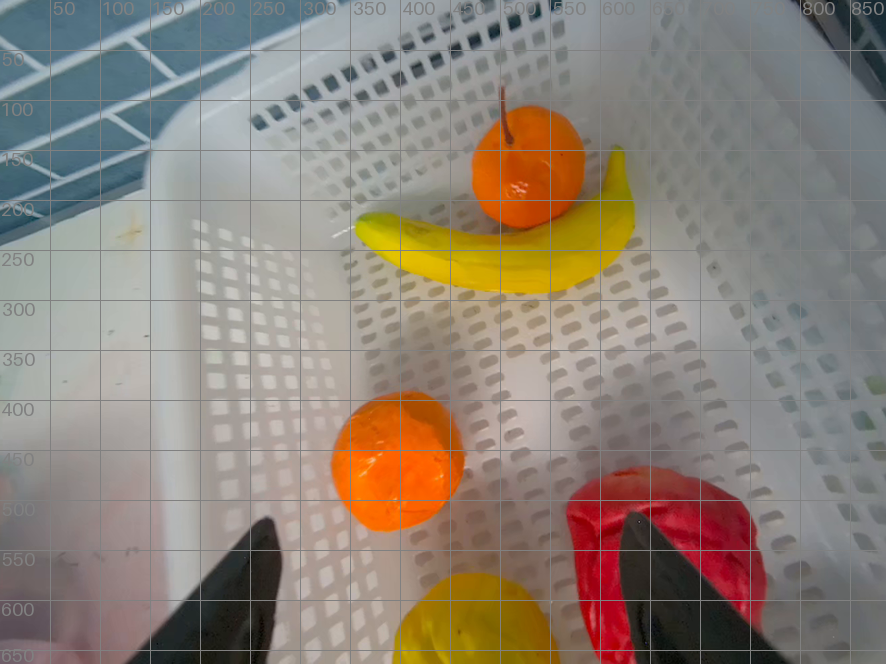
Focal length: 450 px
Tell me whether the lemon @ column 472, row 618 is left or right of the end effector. right
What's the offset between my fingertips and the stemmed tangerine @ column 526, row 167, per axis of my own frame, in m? right: 0.046, up: 0.032, forward: 0.165
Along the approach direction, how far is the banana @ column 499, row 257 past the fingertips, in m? 0.149
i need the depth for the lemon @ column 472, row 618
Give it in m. 0.168
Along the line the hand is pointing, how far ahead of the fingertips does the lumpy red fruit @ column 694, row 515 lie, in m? 0.045
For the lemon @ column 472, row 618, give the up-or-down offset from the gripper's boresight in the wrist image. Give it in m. down: 0.093
